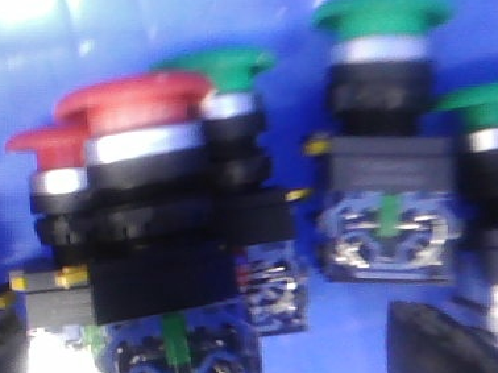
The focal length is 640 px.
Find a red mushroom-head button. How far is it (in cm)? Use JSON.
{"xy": [150, 99], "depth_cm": 14.5}
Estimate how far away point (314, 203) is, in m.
0.192
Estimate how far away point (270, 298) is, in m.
0.172
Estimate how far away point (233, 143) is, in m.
0.171
